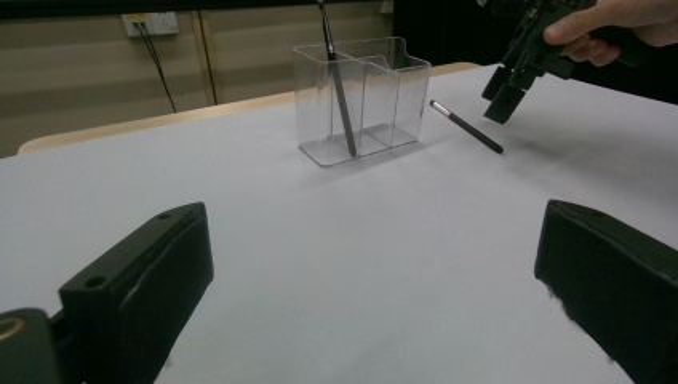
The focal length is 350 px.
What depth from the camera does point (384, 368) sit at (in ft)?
0.578

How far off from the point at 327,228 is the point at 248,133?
0.187m

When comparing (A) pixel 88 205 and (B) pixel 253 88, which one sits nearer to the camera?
(A) pixel 88 205

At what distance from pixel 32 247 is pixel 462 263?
0.989 ft

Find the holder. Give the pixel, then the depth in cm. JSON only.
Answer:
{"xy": [363, 96], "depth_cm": 31.6}

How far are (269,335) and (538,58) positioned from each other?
33.2 centimetres

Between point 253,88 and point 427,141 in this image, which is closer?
point 427,141

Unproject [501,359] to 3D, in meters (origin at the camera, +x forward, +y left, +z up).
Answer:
(0.182, -0.085, -0.088)

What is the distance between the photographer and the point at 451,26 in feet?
4.725

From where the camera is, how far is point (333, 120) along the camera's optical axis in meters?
0.313

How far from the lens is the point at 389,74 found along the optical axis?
0.319 m

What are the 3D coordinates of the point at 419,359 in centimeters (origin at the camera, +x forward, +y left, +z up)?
(18.1, -4.2, -8.8)

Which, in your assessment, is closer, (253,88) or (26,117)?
(26,117)

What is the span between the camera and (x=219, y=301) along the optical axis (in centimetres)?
20.8

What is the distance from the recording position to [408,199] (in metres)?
0.300

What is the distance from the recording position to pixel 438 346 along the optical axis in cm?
18.7

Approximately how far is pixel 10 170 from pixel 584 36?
551mm

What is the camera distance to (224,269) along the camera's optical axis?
22.9 centimetres
